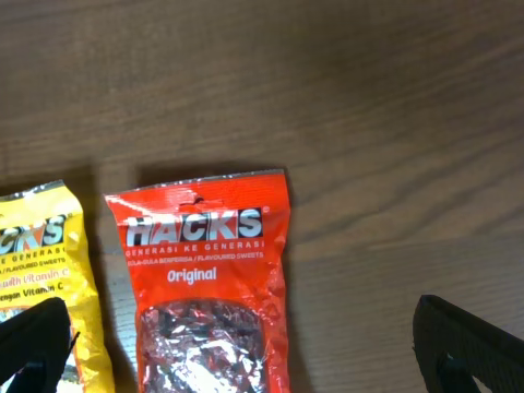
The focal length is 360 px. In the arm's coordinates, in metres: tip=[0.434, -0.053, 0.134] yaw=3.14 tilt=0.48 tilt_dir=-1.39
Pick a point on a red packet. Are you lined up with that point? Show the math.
Red packet: pixel (203, 225)
Going straight down, the gripper lands at: (254, 261)
Error right in the picture ≈ -0.033 m
Error up in the picture ≈ 0.021 m
Picture right, in the arm's axes = (cos(yaw), sin(yaw)) = (cos(3.14), sin(3.14)) = (-1.000, 0.002)
Picture up, in the arm's axes = (-sin(yaw), cos(yaw)) = (-0.002, -1.000)
Move = error right × picture right + error up × picture up = -0.033 × (-1.000, 0.002) + 0.021 × (-0.002, -1.000) = (0.033, -0.021) m
Goal = tip + move = (0.434, -0.053) + (0.033, -0.021) = (0.467, -0.074) m
Distance to move = √(0.033² + (-0.021)²) = 0.039 m
Lined up (within 0.02 m)? 0.039 ≥ 0.02, so no
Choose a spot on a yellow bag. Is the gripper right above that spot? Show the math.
Yellow bag: pixel (12, 246)
Going straight down, the gripper lands at: (254, 261)
Error right in the picture ≈ -0.162 m
Error up in the picture ≈ 0.007 m
Picture right, in the arm's axes = (cos(yaw), sin(yaw)) = (cos(3.14), sin(3.14)) = (-1.000, 0.002)
Picture up, in the arm's axes = (-sin(yaw), cos(yaw)) = (-0.002, -1.000)
Move = error right × picture right + error up × picture up = -0.162 × (-1.000, 0.002) + 0.007 × (-0.002, -1.000) = (0.162, -0.007) m
Goal = tip + move = (0.434, -0.053) + (0.162, -0.007) = (0.596, -0.060) m
Distance to move = √(0.162² + (-0.007)²) = 0.162 m
Lined up (within 0.02 m)? 0.162 ≥ 0.02, so no
